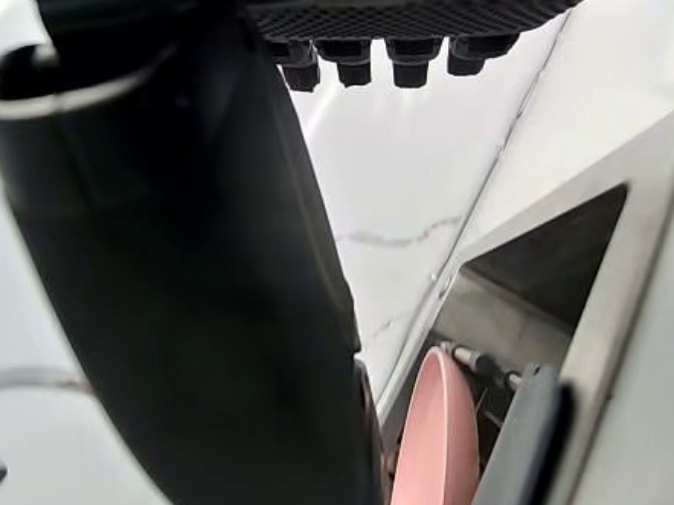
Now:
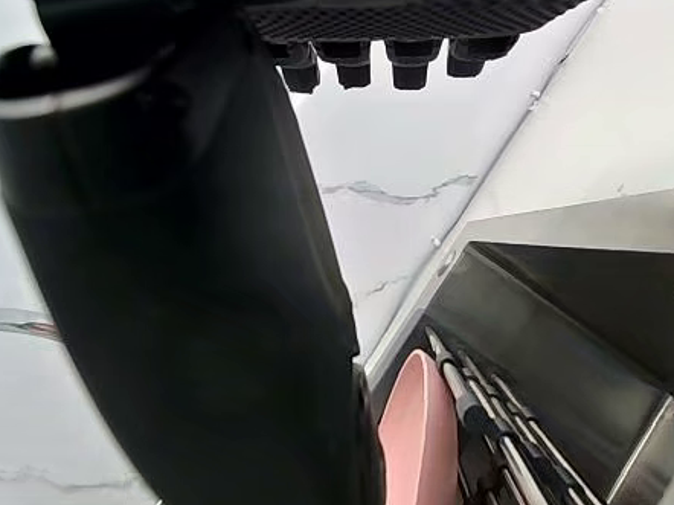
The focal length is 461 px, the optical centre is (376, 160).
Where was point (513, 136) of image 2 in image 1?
[489, 177]
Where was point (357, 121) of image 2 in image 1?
[353, 175]
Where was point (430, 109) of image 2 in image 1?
[415, 160]
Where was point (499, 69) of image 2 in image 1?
[471, 122]
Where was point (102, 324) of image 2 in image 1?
on the gripper
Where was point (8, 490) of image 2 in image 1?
out of view
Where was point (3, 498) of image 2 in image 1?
out of view
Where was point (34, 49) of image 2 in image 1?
on the gripper
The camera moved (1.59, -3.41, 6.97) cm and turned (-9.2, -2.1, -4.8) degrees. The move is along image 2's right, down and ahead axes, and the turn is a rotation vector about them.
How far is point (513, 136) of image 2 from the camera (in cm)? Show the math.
In image 1: (489, 177)
Lens distortion: small
Corrected for the turn = (489, 177) rotated by (9.2, 2.1, 4.8) degrees = (509, 113)
Shift in y = 113 - 136 = -23 px
Pixels from centre = 113 - 160 = -47 px
Depth = (focal length * move down - pixels from centre * move ahead) / shift = (461 * (-3.41) - (-47) * 6.97) / (-23) = (-1572.01 - (-327.59)) / (-23) = -1244.42 / (-23) = 54.1 cm
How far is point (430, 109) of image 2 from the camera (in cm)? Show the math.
In image 1: (415, 160)
Lens distortion: small
Corrected for the turn = (415, 160) rotated by (9.2, 2.1, 4.8) degrees = (436, 89)
Shift in y = 89 - 109 = -20 px
Pixels from centre = 89 - 160 = -71 px
Depth = (focal length * move down - pixels from centre * move ahead) / shift = (461 * (-3.41) - (-71) * 6.97) / (-20) = (-1572.01 - (-494.87)) / (-20) = -1077.14 / (-20) = 53.9 cm
